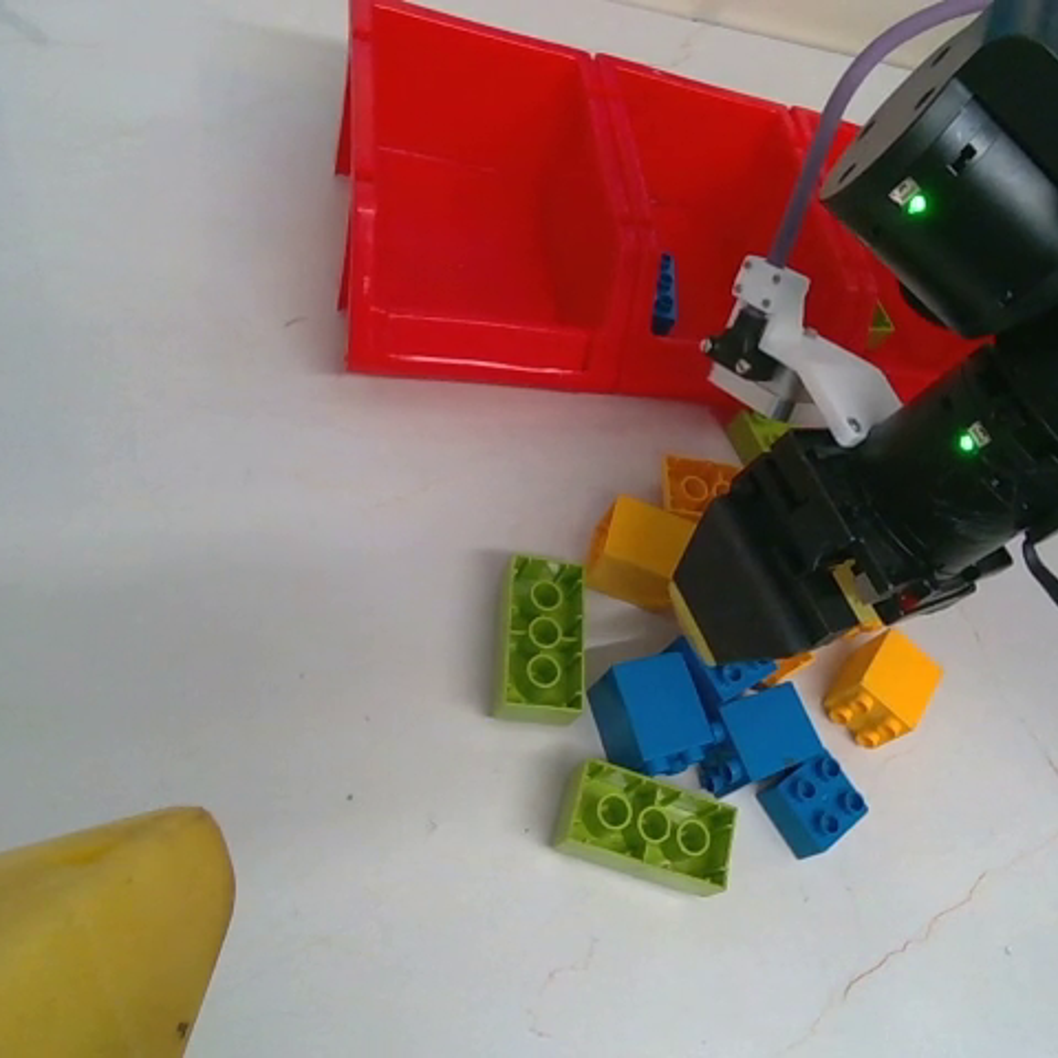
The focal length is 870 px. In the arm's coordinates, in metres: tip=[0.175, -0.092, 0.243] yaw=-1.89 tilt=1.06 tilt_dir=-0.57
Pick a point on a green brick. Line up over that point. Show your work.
Green brick: pixel (635, 825)
Going straight down, the gripper lands at: (374, 992)
Error right in the image ≈ 0.082 m
Error up in the image ≈ 0.054 m
Image right, in the arm's axes = (cos(yaw), sin(yaw)) = (cos(-1.89), sin(-1.89)) = (-0.314, -0.949)
Image up, in the arm's axes = (-sin(yaw), cos(yaw)) = (0.949, -0.314)
Move = error right · image right + error up · image up = 0.082 · (-0.314, -0.949) + 0.054 · (0.949, -0.314) = (0.025, -0.095) m
Goal = tip + move = (0.175, -0.092) + (0.025, -0.095) = (0.200, -0.187) m
Distance to move = √(0.025² + (-0.095)²) = 0.098 m
Lined up already (within 0.02 m)? 0.098 ≥ 0.02, so no
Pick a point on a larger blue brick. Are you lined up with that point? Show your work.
Larger blue brick: pixel (651, 717)
Going straight down, the gripper lands at: (374, 992)
Error right in the image ≈ 0.084 m
Error up in the image ≈ 0.093 m
Image right, in the arm's axes = (cos(yaw), sin(yaw)) = (cos(-1.89), sin(-1.89)) = (-0.314, -0.949)
Image up, in the arm's axes = (-sin(yaw), cos(yaw)) = (0.949, -0.314)
Move = error right · image right + error up · image up = 0.084 · (-0.314, -0.949) + 0.093 · (0.949, -0.314) = (0.062, -0.109) m
Goal = tip + move = (0.175, -0.092) + (0.062, -0.109) = (0.237, -0.201) m
Distance to move = √(0.062² + (-0.109)²) = 0.125 m
Lined up (within 0.02 m)? 0.125 ≥ 0.02, so no
